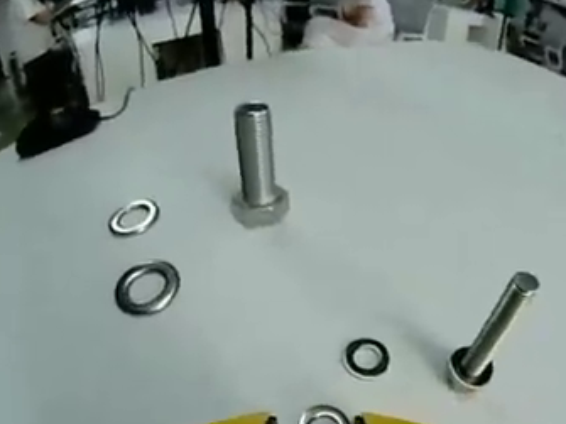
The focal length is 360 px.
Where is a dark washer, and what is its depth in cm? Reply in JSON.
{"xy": [367, 357], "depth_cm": 14.2}
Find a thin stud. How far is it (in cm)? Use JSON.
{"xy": [492, 330], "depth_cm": 10.5}
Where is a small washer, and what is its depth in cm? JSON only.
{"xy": [134, 217], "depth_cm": 21.5}
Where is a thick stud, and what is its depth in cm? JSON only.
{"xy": [255, 164], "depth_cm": 18.4}
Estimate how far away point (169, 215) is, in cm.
21.5
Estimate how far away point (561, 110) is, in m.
0.414
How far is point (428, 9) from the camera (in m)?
1.769
